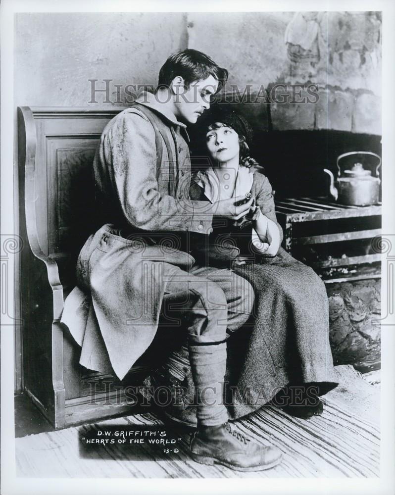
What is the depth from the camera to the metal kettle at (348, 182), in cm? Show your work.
Edges: (323, 171), (379, 171)
Real size across the view ≈ 25.1 cm
Apparent size = 379 − 323 = 56 px
Focal length ≈ 610 px
Distance from the camera = focal length × real size / apparent size = 610 × 25.1 / 56 = 273.4 cm
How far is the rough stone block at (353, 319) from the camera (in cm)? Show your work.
Edges: (356, 281), (362, 372)
Real size across the view ≈ 41.9 cm
Apparent size = √((362 − 356)² + (372 − 281)²) = 91 px
Distance from the camera = focal length × real size / apparent size = 610 × 41.9 / 91 = 280.9 cm
